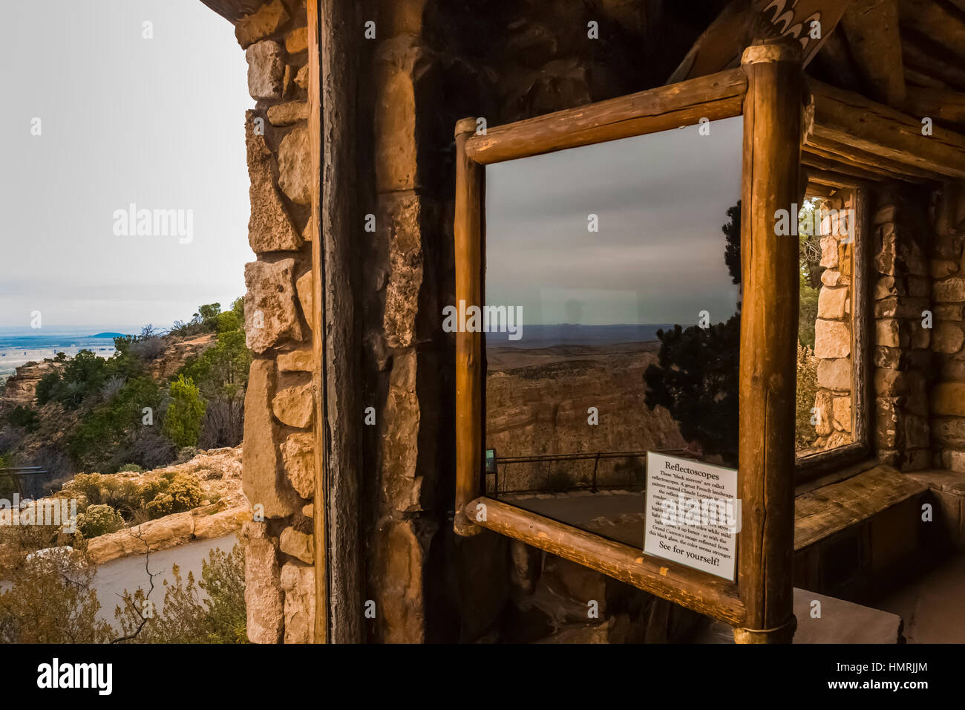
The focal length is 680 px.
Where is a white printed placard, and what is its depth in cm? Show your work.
Pixel: (692, 513)
Endpoints: (664, 454), (724, 578)
Size in pixels = sqrt((724 - 664)^2 + (578 - 454)^2) = 138 px
Actual size ≈ 23.9 cm
Depth = focal length * actual size / size in pixels = 680 * 23.9 / 138 = 117.8 cm
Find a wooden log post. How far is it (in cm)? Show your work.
Pixel: (768, 341)
Endpoints: (763, 641), (773, 41)
Size in pixels = sqrt((773 - 763)^2 + (641 - 41)^2) = 600 px
Actual size ≈ 92.5 cm
Depth = focal length * actual size / size in pixels = 680 * 92.5 / 600 = 104.8 cm
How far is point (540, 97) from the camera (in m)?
1.633
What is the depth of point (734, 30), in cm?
138.8
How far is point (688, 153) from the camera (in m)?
1.182
